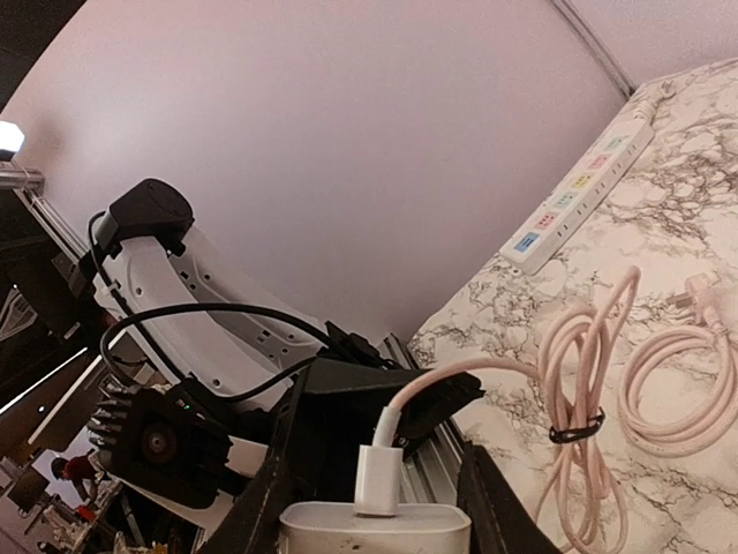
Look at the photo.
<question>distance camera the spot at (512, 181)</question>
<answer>roughly 696 mm</answer>
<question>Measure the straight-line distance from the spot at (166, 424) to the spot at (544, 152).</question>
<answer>roughly 765 mm</answer>
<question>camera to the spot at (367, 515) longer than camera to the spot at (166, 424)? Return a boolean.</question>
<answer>false</answer>
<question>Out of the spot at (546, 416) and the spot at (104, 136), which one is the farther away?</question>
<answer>the spot at (104, 136)</answer>
